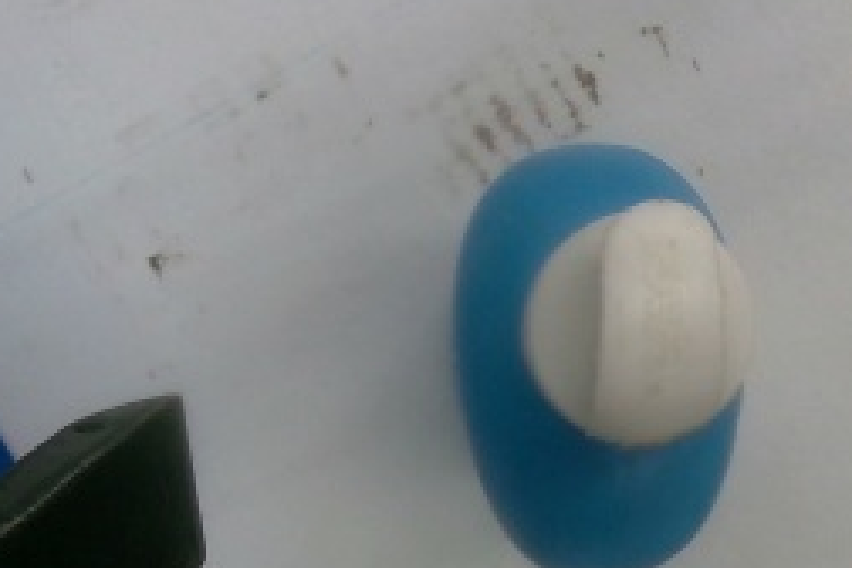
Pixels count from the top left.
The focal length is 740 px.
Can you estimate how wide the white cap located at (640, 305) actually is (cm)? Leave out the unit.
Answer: 3.1
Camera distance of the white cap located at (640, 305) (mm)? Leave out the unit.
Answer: 94
